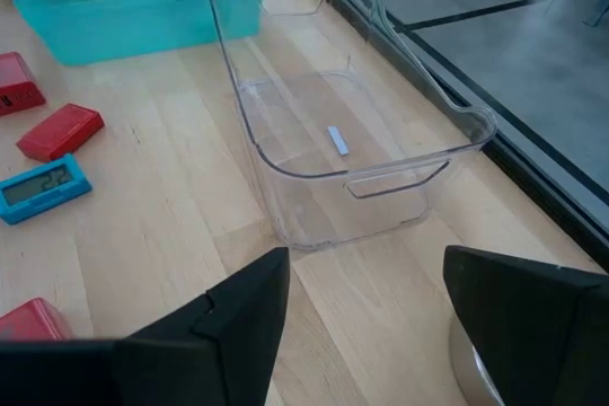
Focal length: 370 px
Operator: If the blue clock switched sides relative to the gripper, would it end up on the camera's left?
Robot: no
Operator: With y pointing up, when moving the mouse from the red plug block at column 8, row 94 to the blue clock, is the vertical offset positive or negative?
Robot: negative
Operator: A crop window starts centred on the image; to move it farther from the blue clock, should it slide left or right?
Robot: right
